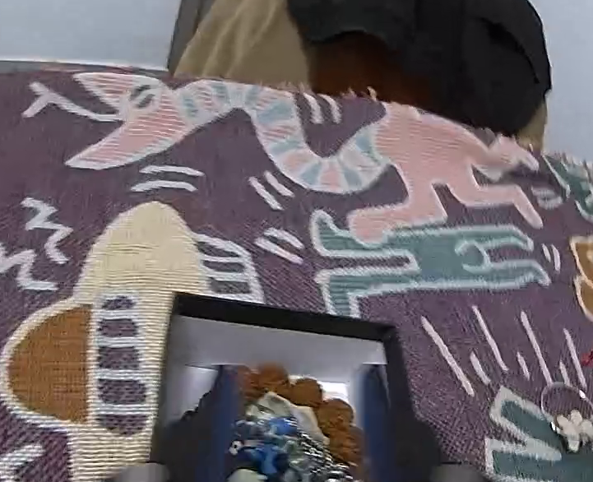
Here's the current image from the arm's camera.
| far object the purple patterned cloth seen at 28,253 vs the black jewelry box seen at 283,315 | purple patterned cloth |
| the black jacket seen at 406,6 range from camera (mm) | 590 |
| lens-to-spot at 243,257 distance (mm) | 311 |
